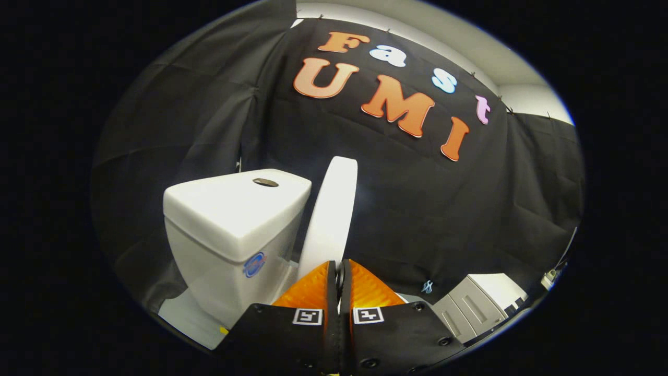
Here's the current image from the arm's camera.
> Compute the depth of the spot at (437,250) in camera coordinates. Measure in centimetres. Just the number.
119.5
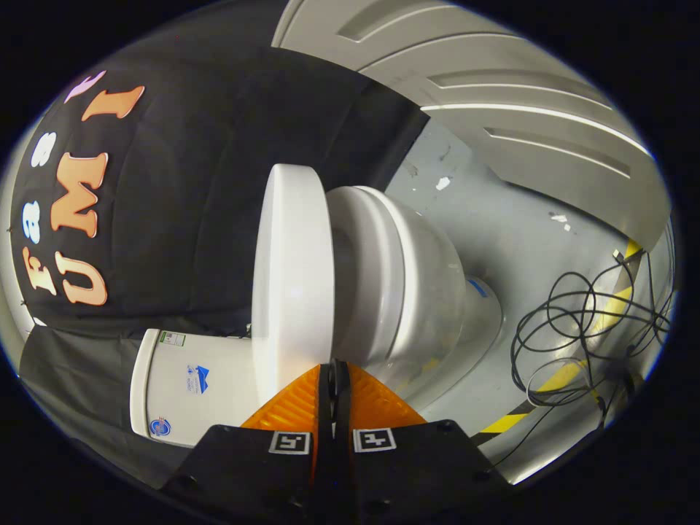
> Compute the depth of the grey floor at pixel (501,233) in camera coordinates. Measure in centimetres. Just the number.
49.8
